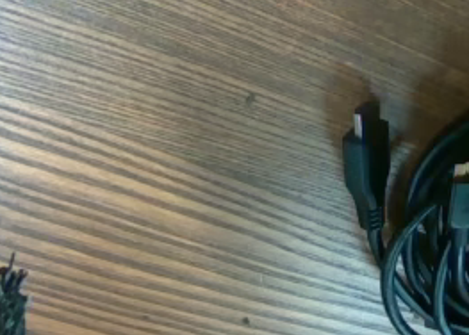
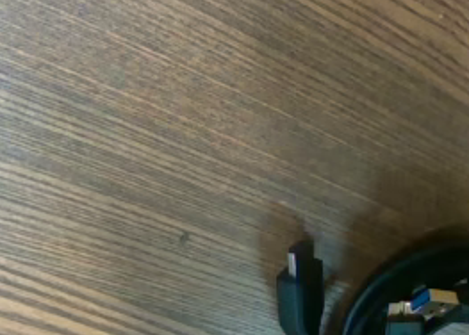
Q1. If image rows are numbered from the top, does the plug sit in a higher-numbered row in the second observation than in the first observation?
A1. yes

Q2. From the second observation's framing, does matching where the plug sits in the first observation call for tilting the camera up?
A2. no

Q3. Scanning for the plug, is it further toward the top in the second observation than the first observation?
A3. no

